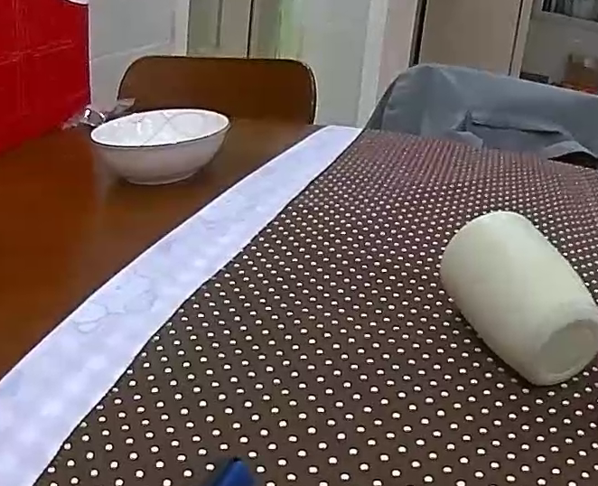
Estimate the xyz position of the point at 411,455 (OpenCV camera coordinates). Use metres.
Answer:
(0.055, 0.109, 0.266)

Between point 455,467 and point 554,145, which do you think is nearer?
point 455,467

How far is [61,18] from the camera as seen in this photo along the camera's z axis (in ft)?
2.704

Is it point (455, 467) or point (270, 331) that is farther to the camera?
point (270, 331)

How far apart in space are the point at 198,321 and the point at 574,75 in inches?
193.76

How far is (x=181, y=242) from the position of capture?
485mm

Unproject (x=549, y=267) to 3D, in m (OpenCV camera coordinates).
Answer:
(0.150, 0.013, 0.311)

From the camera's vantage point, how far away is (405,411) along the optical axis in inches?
11.71

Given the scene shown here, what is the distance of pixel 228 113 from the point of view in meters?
1.065

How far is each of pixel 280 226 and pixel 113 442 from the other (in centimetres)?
28.5

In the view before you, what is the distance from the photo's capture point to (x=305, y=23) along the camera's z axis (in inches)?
93.02

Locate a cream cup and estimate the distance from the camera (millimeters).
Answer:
(526, 296), 299 millimeters

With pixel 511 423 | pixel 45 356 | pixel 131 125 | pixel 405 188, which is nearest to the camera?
pixel 511 423

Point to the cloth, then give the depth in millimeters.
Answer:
(363, 427), 287 millimeters

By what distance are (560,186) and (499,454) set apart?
49.6 cm

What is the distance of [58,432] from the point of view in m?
0.280

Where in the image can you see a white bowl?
(162, 143)

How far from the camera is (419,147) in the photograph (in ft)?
2.552

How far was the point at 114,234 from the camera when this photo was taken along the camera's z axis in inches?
20.03

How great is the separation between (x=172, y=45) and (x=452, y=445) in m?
1.534
